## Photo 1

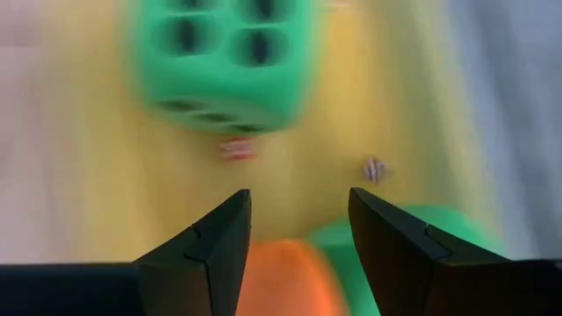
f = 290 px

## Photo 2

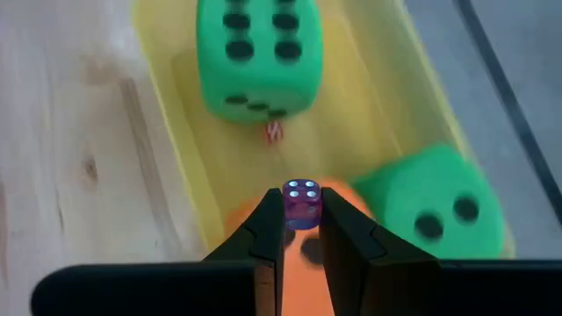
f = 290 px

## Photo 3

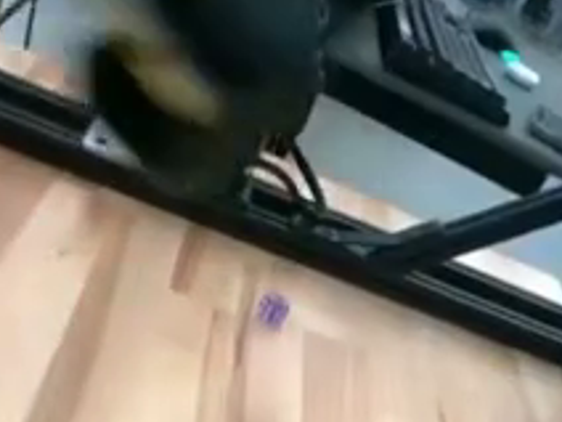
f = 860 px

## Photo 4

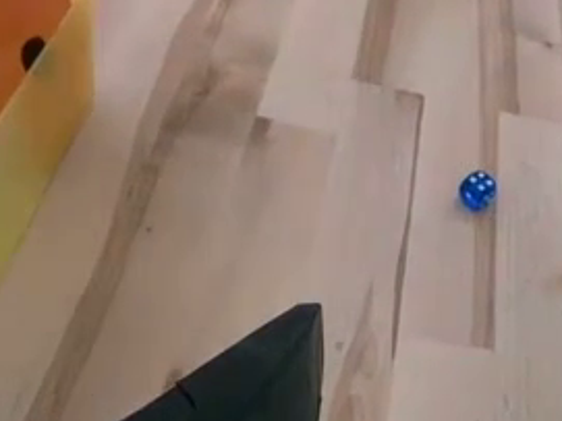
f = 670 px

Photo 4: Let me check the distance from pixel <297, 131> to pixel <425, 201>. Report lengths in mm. 78 millimeters.
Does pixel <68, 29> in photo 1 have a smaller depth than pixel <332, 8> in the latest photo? Yes.
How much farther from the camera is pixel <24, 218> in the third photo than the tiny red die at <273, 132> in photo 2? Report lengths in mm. 292 millimeters.
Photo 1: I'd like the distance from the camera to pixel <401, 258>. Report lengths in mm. 71 millimeters.
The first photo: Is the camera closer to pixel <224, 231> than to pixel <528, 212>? Yes.
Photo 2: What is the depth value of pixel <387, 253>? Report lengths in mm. 61 millimeters.
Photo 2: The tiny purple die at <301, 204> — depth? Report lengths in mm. 95 millimeters.
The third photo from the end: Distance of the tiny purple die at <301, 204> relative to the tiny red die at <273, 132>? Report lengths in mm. 150 millimeters.
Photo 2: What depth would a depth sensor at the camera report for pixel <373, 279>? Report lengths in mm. 57 millimeters.
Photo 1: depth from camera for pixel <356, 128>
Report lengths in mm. 207 millimeters.
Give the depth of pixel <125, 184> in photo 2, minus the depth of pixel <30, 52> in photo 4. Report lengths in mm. -66 millimeters.
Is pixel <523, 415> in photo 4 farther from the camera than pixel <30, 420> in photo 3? No.
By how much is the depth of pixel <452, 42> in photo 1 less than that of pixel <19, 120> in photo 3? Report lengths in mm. 372 millimeters.
